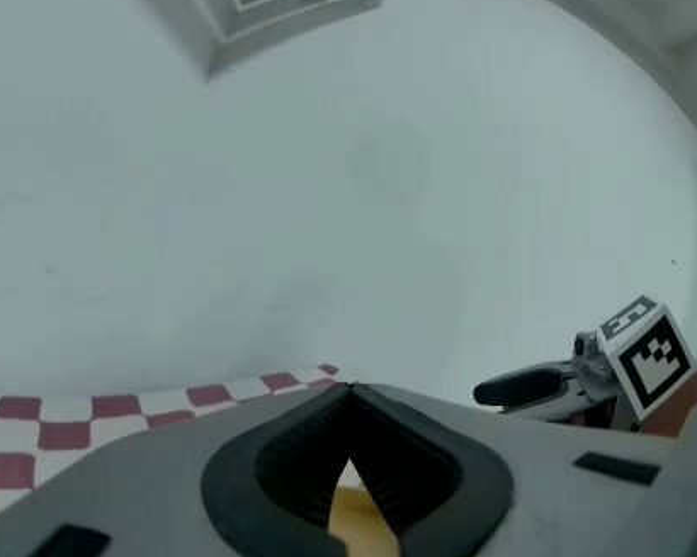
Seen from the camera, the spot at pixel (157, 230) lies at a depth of 27 in.
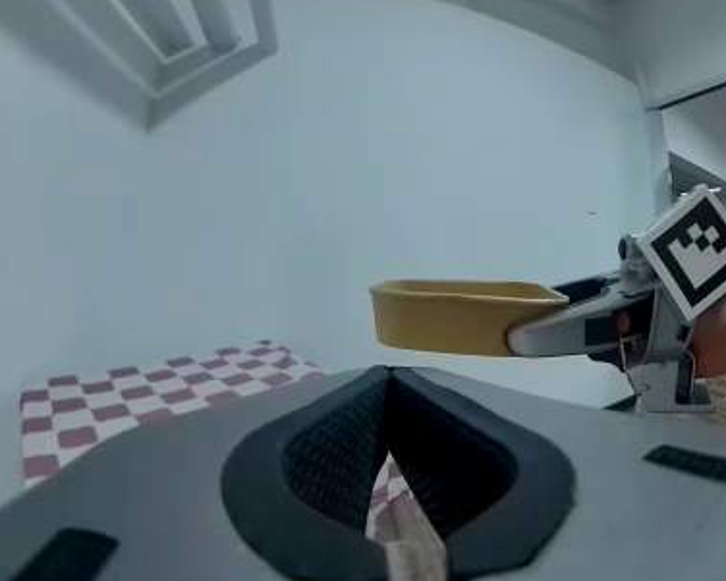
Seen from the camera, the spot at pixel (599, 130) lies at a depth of 52 in.
